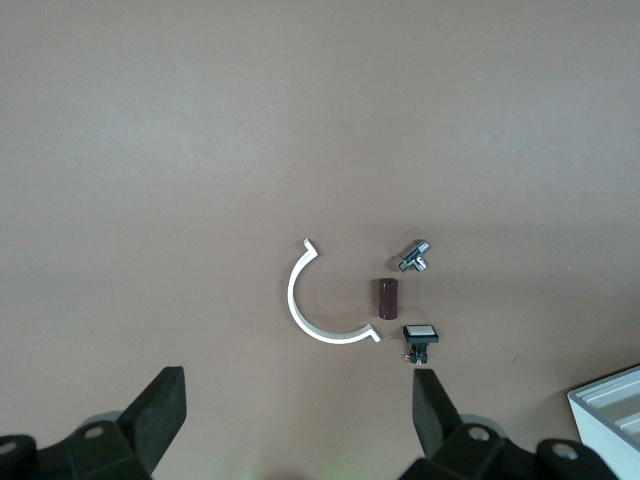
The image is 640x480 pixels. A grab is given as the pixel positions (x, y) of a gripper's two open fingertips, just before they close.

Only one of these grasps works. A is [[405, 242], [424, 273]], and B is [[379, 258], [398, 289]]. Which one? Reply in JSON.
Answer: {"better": "A", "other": "misses"}

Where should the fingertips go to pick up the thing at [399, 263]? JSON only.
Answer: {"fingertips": [[404, 244], [424, 272]]}

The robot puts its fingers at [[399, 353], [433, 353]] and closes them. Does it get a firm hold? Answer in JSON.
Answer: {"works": true}

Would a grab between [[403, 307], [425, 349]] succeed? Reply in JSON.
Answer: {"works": false, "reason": "slips"}

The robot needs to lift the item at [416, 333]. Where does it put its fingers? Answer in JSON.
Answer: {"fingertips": [[394, 332], [442, 336]]}

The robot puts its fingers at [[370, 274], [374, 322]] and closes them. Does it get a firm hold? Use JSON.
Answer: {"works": false, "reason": "slips"}

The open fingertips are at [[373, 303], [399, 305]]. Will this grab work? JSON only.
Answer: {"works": true}

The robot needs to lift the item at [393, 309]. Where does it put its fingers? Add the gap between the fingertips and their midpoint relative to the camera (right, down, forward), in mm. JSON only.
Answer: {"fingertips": [[372, 297], [401, 296]], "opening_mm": 47, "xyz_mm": [102, 85, 624]}

